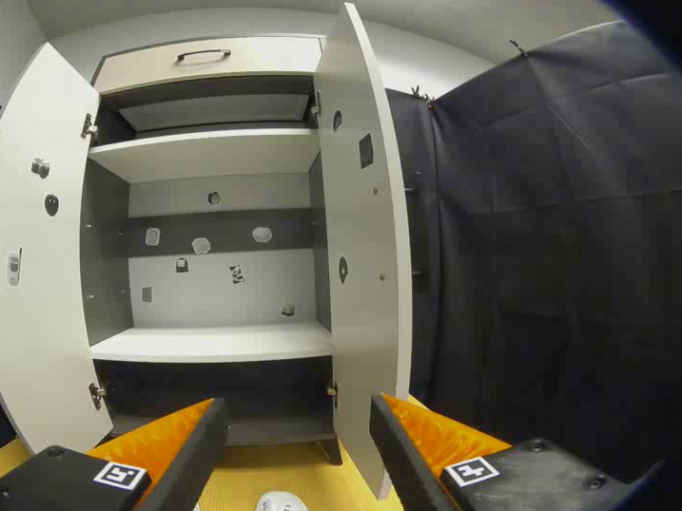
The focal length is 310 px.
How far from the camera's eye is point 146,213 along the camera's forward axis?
0.685 m

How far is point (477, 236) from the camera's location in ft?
3.539

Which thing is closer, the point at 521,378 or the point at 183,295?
the point at 183,295

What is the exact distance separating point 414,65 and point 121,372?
6.502ft

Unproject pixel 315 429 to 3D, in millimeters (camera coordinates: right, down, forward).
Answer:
(-37, 387, 504)

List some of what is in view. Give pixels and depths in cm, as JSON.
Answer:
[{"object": "white shoe cabinet", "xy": [216, 341], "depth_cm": 55.2}]

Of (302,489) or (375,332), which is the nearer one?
(375,332)

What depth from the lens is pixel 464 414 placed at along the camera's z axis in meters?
1.011

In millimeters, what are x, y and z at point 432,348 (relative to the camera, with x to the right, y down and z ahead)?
(397, 434, 1191)

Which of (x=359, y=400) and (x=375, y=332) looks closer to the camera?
(x=375, y=332)

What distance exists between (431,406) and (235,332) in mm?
1012

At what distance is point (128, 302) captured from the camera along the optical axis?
2.093 feet

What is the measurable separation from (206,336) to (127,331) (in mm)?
220

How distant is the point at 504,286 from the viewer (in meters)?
0.967

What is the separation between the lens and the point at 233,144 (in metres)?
0.564

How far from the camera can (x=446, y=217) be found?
120.6 centimetres

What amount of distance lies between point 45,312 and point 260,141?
53.8cm

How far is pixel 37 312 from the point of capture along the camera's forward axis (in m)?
0.263
